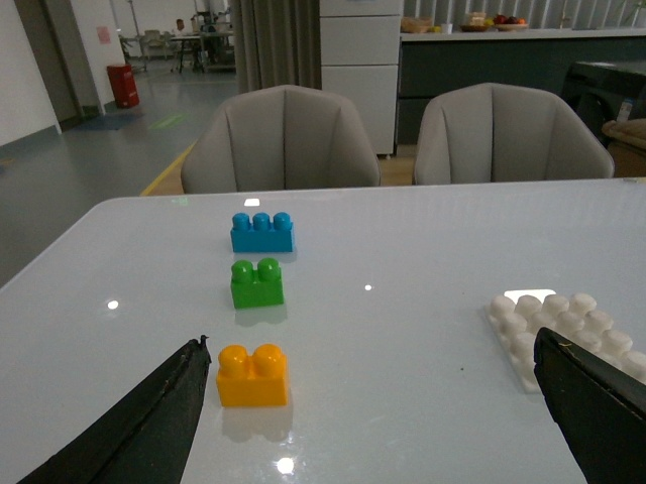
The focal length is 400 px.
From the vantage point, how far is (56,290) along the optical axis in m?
0.57

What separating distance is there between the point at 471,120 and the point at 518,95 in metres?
0.15

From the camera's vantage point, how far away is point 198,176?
986 mm

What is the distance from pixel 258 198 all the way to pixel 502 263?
492mm

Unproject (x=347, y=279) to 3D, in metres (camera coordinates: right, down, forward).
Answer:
(0.034, 0.045, 0.574)

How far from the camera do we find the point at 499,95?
105.4 cm

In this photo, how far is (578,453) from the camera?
8.5cm

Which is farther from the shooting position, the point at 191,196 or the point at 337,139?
the point at 337,139

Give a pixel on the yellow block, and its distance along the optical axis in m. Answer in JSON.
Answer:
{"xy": [253, 376], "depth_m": 0.368}

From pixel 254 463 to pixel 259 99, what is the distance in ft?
3.02

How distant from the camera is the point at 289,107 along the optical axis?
41.18 inches

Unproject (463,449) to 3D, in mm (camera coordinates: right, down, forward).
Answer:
(121, 174, 345)

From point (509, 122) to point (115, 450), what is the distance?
45.73 inches

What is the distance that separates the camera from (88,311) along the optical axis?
531mm

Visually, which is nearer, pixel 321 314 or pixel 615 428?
pixel 615 428

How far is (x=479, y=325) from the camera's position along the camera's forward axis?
481 mm

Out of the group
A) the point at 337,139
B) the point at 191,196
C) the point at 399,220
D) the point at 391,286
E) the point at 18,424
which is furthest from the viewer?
the point at 337,139

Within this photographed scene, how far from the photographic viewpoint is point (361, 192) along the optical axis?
0.87 metres
